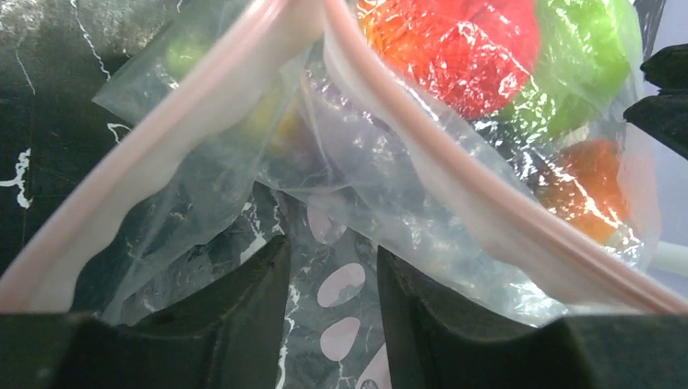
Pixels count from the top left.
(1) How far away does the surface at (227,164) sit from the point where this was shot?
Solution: approximately 14.0 centimeters
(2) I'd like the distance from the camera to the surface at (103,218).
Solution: approximately 11.6 centimeters
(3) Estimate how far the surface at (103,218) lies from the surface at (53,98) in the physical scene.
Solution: approximately 3.6 centimeters
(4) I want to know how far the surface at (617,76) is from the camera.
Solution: approximately 17.5 centimeters
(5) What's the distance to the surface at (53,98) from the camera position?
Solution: approximately 10.8 centimeters
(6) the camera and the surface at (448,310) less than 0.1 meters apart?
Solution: yep
